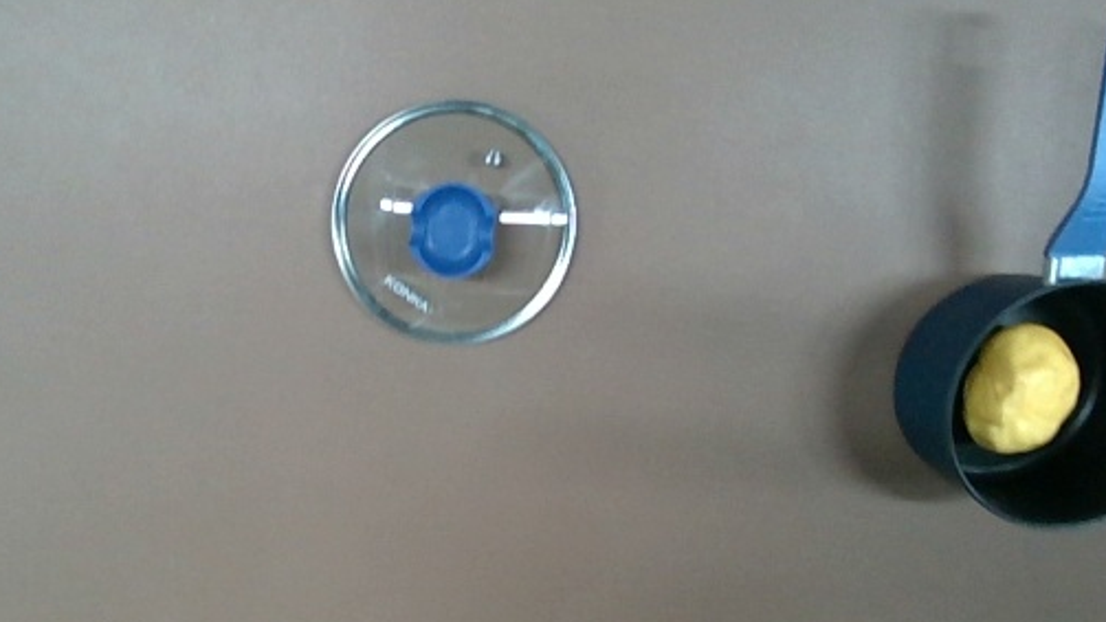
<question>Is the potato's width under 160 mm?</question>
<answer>Yes.</answer>
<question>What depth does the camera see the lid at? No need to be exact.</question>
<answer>558 mm.</answer>
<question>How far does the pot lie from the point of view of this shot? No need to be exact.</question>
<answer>562 mm.</answer>
